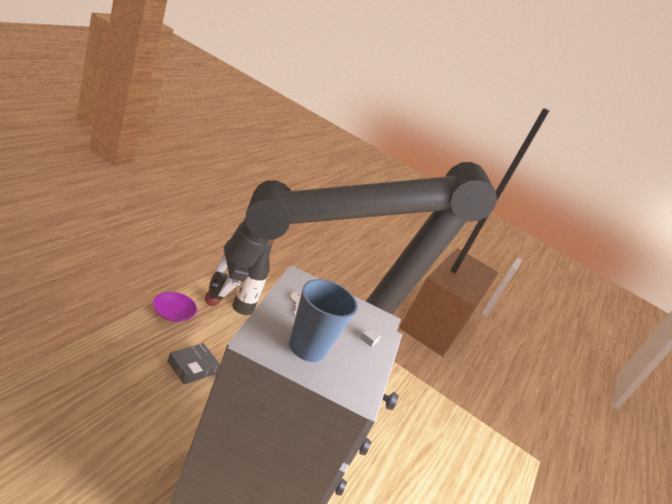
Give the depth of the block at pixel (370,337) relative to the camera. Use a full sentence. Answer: The block at pixel (370,337) appears at a camera distance of 81.7cm.
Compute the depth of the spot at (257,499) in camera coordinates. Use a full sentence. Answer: The distance between the lens and the spot at (257,499) is 81.1cm.
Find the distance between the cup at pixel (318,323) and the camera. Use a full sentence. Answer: Looking through the camera, the cup at pixel (318,323) is about 70.1cm away.
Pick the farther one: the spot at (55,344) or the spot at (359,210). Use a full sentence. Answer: Of the spot at (55,344) and the spot at (359,210), the camera is farther from the spot at (55,344).
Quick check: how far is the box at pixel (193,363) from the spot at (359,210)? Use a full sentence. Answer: The box at pixel (193,363) and the spot at (359,210) sit about 48.5cm from each other.
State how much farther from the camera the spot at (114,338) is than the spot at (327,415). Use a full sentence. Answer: Relative to the camera, the spot at (114,338) is deeper than the spot at (327,415) by 52.4cm.
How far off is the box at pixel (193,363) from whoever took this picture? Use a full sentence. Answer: The estimated depth of the box at pixel (193,363) from the camera is 121.8cm.
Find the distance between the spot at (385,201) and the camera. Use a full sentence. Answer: Relative to the camera, the spot at (385,201) sits at a depth of 115.3cm.
